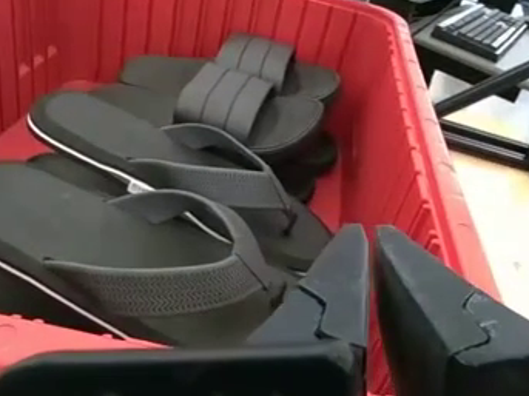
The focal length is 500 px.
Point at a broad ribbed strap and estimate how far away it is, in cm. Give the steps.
Position in the image: (222, 96)
Endpoints: (184, 89), (258, 112)
Apparent span = sqrt((258 - 184)^2 + (112 - 89)^2) = 77 px
Real span ≈ 7.6 cm
Distance from the camera = focal length * real span / apparent span = 500 * 7.6 / 77 = 49.4 cm
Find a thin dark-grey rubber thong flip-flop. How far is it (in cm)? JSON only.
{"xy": [164, 275], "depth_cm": 28.8}
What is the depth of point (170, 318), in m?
0.306
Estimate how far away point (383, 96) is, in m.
0.500
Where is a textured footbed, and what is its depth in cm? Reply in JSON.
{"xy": [79, 124], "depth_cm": 41.3}
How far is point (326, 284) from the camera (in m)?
0.076
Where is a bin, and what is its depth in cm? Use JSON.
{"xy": [10, 16], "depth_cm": 52.5}
